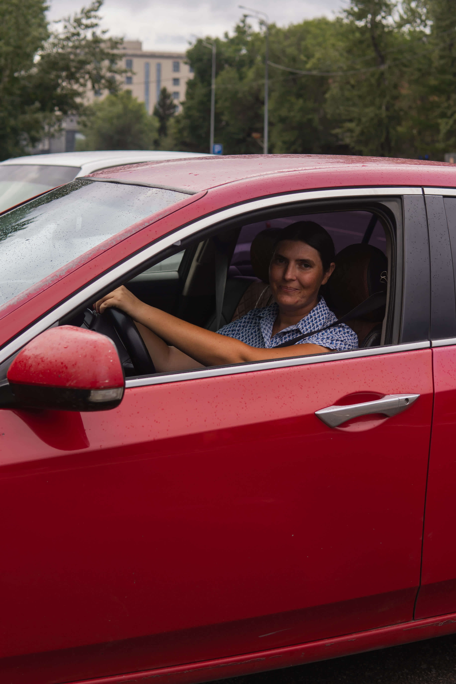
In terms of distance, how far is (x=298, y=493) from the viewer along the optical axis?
1839mm

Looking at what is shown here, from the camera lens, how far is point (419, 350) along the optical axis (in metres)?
2.01

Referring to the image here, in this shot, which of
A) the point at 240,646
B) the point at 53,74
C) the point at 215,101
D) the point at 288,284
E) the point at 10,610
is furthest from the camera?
the point at 215,101

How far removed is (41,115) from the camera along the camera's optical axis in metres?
23.2

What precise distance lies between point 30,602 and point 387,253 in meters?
1.36

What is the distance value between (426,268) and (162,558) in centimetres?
106

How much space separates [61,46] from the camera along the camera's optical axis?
22.9 m

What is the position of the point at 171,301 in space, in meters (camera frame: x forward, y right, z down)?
(3.82, -0.30, -0.21)

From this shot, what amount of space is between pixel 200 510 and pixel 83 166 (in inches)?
169

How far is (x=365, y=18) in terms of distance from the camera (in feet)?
131

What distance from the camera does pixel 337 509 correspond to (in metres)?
1.88

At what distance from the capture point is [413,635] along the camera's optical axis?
2100 mm

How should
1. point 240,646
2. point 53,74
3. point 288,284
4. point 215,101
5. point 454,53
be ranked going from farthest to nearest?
1. point 215,101
2. point 454,53
3. point 53,74
4. point 288,284
5. point 240,646

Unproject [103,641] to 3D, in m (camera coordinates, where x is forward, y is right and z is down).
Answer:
(1.72, -0.30, 0.72)

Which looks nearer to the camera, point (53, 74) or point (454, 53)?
point (53, 74)

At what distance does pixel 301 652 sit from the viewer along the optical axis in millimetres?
1981

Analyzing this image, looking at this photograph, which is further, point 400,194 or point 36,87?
point 36,87

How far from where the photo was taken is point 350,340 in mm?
2277

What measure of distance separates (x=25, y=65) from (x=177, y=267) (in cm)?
2059

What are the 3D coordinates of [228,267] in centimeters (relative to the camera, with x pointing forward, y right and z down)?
(353, 0, -36)

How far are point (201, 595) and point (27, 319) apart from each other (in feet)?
2.60

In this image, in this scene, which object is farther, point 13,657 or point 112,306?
point 112,306

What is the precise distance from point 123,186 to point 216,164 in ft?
0.99
